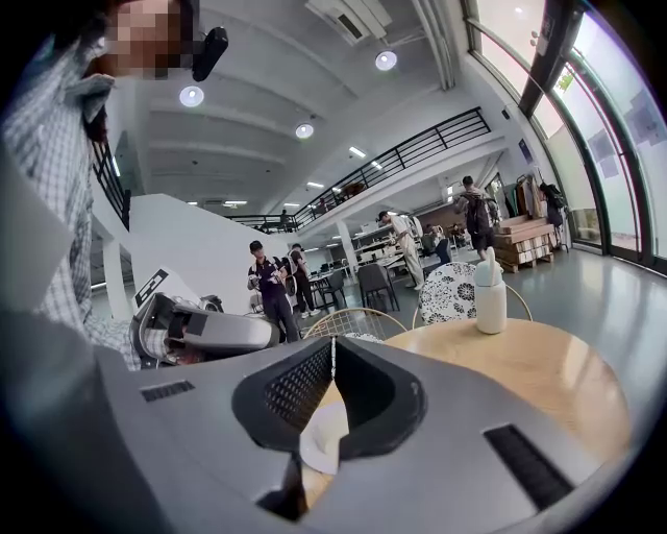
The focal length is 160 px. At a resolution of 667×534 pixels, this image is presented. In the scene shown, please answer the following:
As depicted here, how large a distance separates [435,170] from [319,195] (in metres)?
3.986

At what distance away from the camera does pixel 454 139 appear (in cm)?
257.3

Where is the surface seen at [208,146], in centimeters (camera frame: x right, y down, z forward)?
(-338.6, -313.7, 302.2)

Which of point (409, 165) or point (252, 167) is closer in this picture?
point (409, 165)

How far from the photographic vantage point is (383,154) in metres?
3.897

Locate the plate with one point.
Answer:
[320,439]

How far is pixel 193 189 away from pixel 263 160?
8.693ft

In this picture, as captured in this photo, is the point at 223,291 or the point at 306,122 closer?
the point at 223,291

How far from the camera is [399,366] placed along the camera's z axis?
6.1 centimetres

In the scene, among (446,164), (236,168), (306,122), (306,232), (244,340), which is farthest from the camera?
(306,232)

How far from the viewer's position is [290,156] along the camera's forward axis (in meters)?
4.378

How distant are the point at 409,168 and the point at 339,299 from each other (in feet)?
12.120

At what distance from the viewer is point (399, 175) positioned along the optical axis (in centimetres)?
357.5

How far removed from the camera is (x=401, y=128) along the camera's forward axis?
3385 millimetres

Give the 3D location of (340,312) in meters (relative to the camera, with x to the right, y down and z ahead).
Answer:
(0.033, 0.258, 0.786)

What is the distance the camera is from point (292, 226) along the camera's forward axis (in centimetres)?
635.9

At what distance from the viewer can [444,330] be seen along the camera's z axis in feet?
1.251

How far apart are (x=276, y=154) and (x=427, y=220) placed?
18.756 ft
